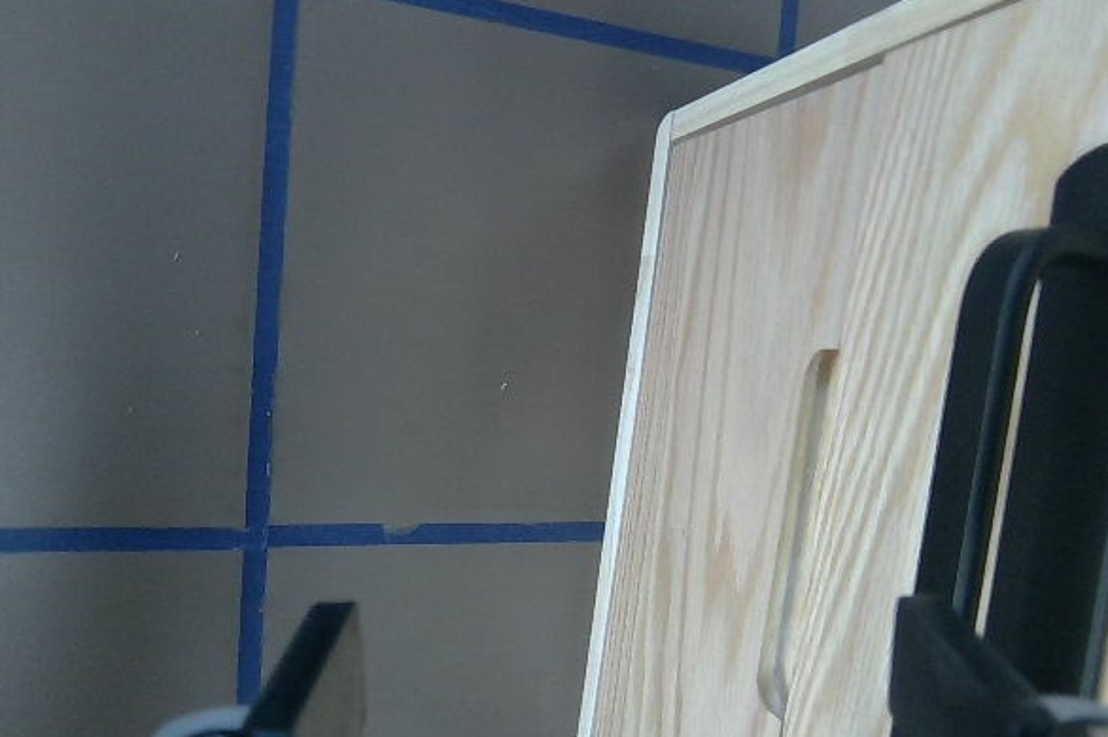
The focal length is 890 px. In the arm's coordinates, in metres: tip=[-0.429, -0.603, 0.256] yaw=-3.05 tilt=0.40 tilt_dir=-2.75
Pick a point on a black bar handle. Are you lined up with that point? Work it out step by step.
Black bar handle: at (1095, 437)
Where the gripper would land: (389, 452)
Offset right in the picture ≈ 0.098 m
Offset up in the picture ≈ 0.031 m
Picture right, in the arm's axes = (cos(yaw), sin(yaw)) = (cos(-3.05), sin(-3.05)) = (-0.996, -0.091)
Picture up, in the arm's axes = (-sin(yaw), cos(yaw)) = (0.091, -0.996)
Move = offset right × picture right + offset up × picture up = 0.098 × (-0.996, -0.091) + 0.031 × (0.091, -0.996) = (-0.095, -0.040) m
Target = tip + move = (-0.429, -0.603) + (-0.095, -0.040) = (-0.524, -0.643) m
Length of the move = √((-0.095)² + (-0.040)²) = 0.103 m
Lined up (within 0.02 m)? 0.103 ≥ 0.02, so no
